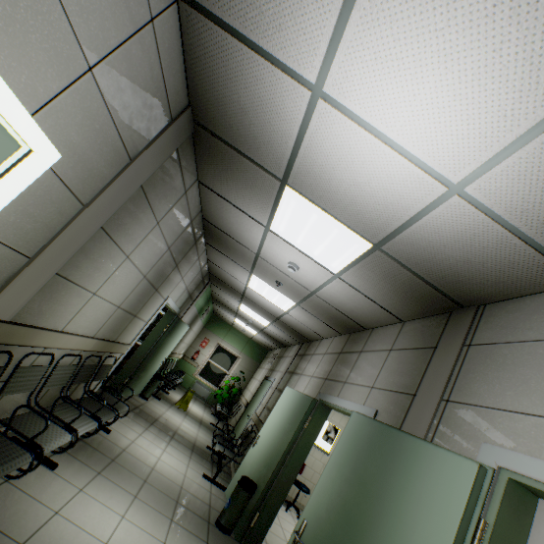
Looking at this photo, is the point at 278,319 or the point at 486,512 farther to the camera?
the point at 278,319

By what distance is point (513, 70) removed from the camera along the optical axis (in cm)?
124

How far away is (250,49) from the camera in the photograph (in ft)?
6.21

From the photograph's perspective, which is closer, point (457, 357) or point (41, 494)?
point (457, 357)

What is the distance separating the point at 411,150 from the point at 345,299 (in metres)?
2.60

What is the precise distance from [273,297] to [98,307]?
3.24 m

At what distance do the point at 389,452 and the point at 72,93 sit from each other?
2997 mm

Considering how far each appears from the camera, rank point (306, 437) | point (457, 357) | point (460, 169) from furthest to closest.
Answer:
point (306, 437) → point (457, 357) → point (460, 169)

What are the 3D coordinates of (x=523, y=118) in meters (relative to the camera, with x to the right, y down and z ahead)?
(1.11, -0.67, 1.34)

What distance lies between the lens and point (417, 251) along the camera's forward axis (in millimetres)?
2492

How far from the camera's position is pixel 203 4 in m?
1.83

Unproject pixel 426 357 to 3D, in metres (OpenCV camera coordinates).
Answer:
(1.45, 0.81, 2.86)

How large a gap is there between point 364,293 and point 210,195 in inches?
87.0

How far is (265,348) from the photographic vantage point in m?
13.9

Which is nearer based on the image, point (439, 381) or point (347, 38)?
point (347, 38)

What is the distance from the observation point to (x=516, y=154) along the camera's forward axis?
1.47 meters

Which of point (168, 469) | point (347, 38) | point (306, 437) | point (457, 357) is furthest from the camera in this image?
point (168, 469)

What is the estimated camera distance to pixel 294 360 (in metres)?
8.02

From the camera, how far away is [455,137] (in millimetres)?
1588

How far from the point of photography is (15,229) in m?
1.92

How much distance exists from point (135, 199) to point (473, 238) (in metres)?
2.71

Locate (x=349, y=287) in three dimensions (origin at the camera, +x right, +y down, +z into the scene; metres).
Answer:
(0.95, 0.19, 3.78)

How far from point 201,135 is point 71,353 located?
269 cm
